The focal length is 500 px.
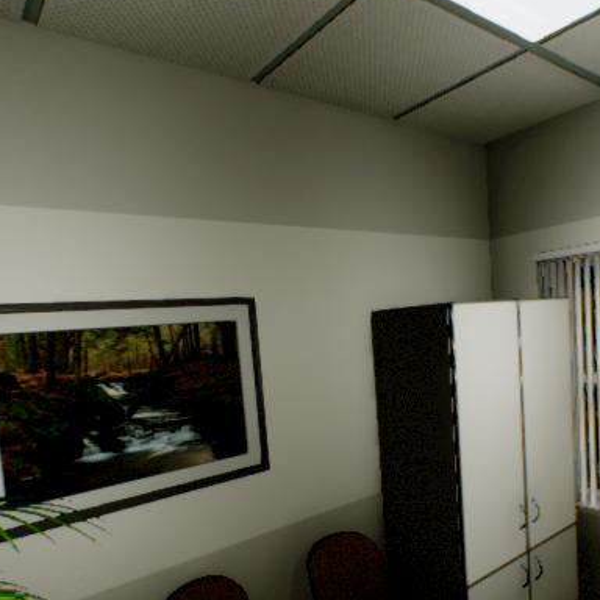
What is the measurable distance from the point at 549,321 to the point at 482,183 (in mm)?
1262

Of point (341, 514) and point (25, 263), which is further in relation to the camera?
point (341, 514)

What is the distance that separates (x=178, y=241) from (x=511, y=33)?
178 cm

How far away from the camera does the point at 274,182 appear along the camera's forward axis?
2732 mm

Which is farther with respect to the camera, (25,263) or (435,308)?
(435,308)

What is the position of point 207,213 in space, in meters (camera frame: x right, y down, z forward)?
(-0.44, -0.39, 2.48)

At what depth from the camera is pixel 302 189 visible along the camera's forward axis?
2838 millimetres

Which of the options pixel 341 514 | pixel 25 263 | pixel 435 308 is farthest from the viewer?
pixel 341 514

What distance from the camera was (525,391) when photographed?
2.86 meters

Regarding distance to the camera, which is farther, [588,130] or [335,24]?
[588,130]

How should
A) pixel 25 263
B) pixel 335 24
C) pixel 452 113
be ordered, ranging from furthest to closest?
pixel 452 113
pixel 335 24
pixel 25 263

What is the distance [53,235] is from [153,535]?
53.2 inches

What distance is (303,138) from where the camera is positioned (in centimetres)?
288

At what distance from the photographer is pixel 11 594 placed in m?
1.10

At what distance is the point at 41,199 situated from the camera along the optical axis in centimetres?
205

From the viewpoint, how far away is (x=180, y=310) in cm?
233

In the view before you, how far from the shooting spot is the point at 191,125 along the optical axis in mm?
2483

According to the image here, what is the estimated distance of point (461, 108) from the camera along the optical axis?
322 centimetres

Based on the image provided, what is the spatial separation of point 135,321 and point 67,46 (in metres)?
1.12

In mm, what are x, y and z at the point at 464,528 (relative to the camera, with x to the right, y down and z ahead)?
(856, 1189, 2439)

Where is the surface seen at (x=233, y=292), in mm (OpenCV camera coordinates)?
(-329, -20, 2515)

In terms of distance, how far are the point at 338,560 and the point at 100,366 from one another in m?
1.58

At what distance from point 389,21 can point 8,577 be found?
8.89 ft
